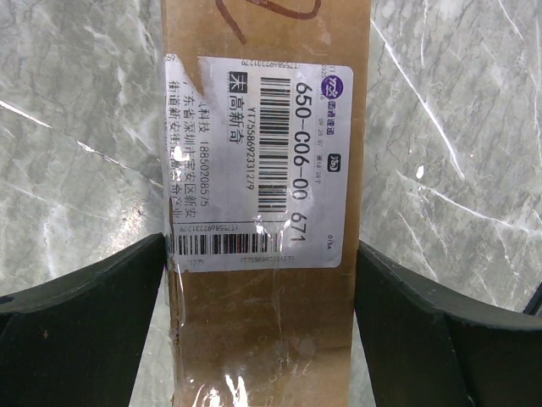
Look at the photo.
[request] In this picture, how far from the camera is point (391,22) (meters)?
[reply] 0.191 meters
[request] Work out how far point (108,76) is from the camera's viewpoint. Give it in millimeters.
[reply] 170 millimeters
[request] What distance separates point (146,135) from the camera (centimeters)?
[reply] 17.8 centimeters
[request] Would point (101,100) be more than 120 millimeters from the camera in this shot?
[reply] Yep
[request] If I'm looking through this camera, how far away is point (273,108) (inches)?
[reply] 4.5 inches
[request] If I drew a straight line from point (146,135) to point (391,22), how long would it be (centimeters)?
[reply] 15.4 centimeters
